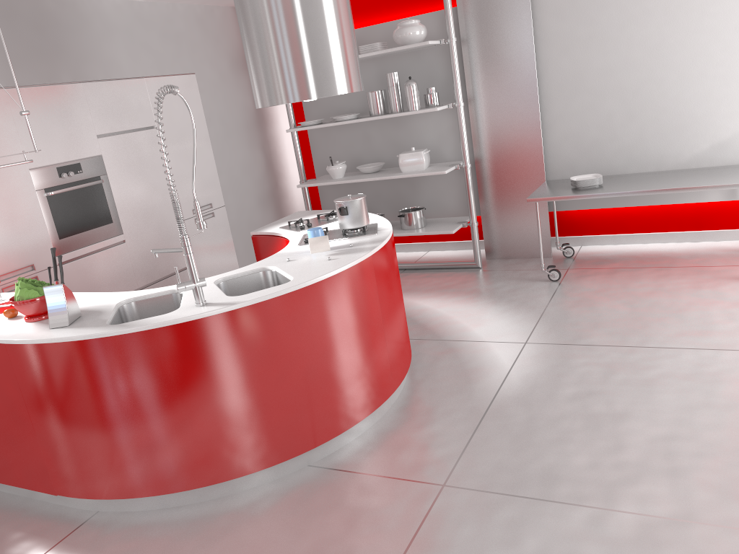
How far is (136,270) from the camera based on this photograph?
493 cm

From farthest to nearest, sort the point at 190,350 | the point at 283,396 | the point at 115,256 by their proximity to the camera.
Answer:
1. the point at 115,256
2. the point at 283,396
3. the point at 190,350

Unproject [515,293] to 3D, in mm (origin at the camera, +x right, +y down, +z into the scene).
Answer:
(1118, 124, 4895)

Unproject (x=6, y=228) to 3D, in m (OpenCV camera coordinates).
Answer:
(-2.28, -0.31, 4.02)

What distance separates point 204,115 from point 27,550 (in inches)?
152

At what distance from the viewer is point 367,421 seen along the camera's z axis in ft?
10.8

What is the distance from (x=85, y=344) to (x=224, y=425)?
67 cm

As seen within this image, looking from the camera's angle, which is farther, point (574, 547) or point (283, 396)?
point (283, 396)

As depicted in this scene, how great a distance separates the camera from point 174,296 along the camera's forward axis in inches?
123

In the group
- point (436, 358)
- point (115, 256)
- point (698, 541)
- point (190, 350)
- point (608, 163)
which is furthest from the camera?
point (608, 163)

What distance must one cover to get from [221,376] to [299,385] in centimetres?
36

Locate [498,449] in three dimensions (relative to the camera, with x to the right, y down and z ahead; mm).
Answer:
(588, 785, 2920)

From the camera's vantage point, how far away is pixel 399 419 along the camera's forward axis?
3327 mm

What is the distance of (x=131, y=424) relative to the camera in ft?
8.97

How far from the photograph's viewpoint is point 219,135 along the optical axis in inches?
229

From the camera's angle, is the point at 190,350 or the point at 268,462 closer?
the point at 190,350

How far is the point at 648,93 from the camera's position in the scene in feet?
16.2

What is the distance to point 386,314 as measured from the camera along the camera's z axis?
336cm

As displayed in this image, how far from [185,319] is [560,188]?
3.38 m

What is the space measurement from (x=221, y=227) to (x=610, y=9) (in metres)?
3.67

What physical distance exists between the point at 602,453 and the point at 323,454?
1274 mm

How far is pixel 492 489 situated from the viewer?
2646 mm

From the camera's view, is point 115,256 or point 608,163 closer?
point 115,256
